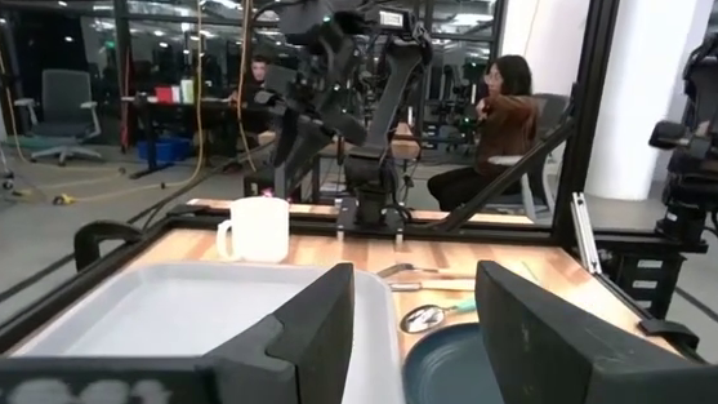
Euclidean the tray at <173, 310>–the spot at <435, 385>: 32.5 cm
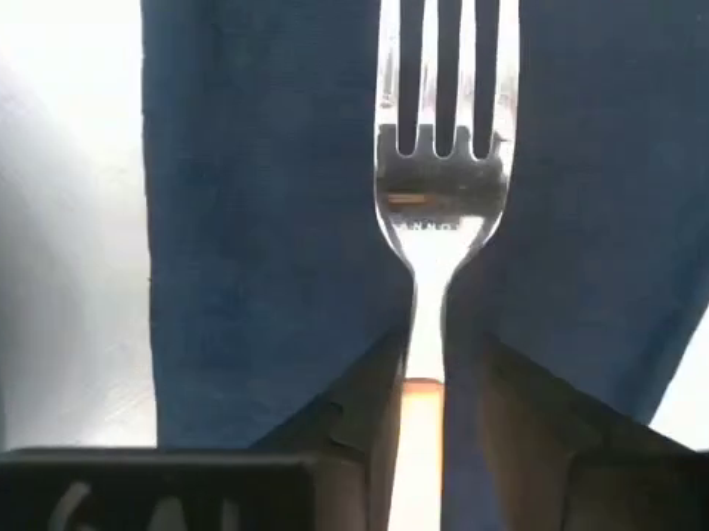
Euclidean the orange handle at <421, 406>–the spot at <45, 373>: 10.1 cm
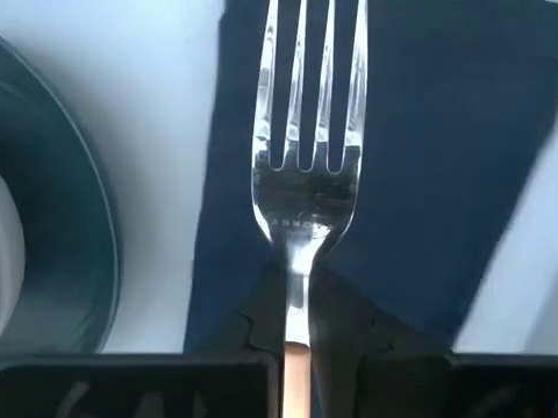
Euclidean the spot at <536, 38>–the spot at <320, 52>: 7.5 cm
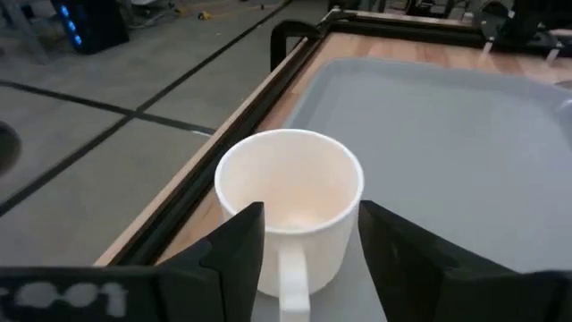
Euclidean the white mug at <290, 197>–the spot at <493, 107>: 35.3 cm
